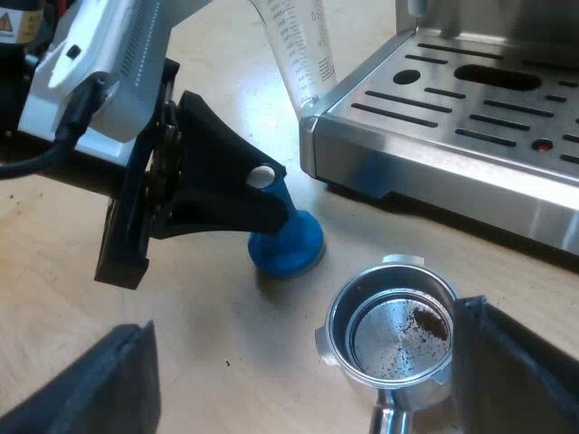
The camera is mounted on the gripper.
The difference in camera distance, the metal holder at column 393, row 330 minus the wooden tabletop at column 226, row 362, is -7.1cm.
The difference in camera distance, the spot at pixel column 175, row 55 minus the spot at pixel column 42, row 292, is 24.0cm.
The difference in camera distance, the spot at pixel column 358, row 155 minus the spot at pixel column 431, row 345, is 11.1cm.
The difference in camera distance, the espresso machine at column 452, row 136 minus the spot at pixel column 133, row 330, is 22.4cm.
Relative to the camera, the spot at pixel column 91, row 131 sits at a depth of 26.0cm.
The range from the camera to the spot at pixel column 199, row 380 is 31.9cm.
